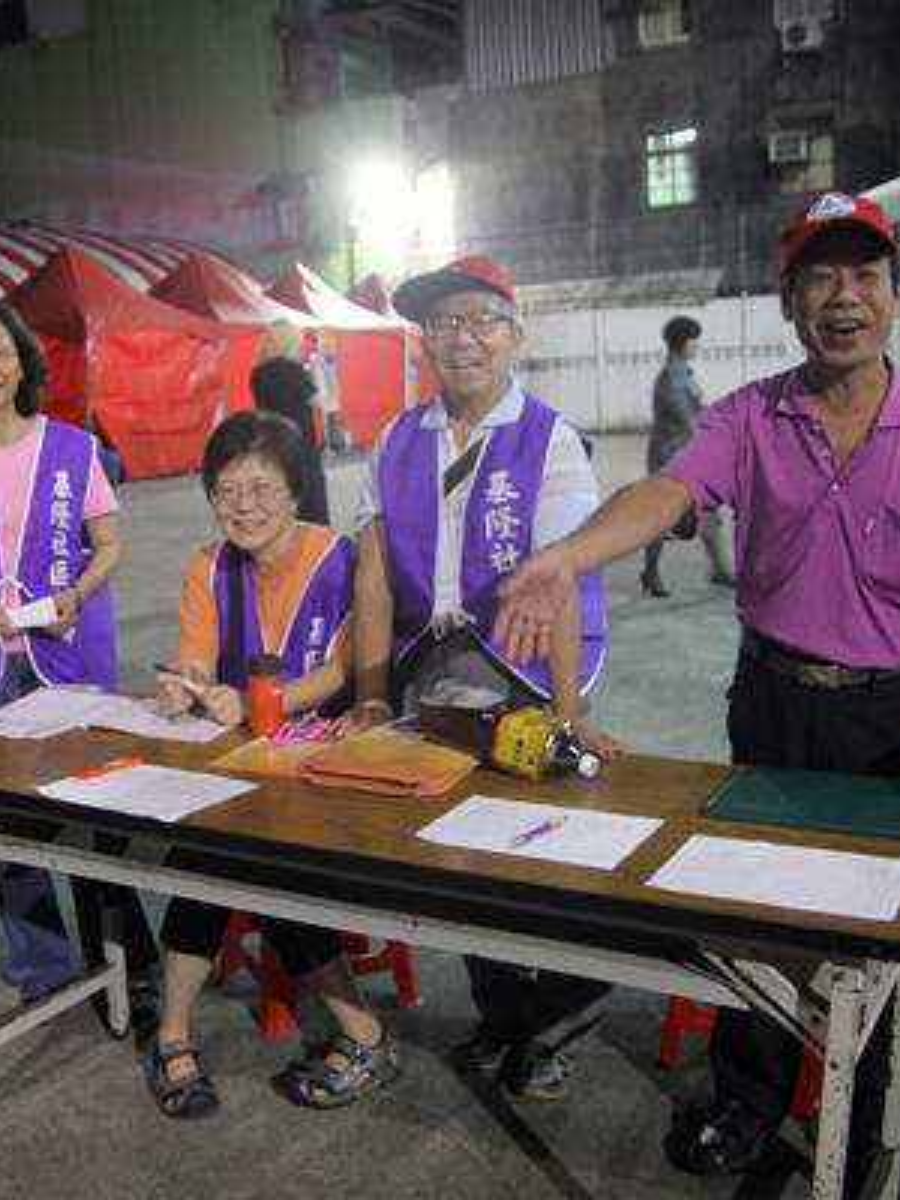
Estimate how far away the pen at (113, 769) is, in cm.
245.9
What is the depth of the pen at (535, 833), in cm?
199.6
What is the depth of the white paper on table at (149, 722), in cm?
278.5
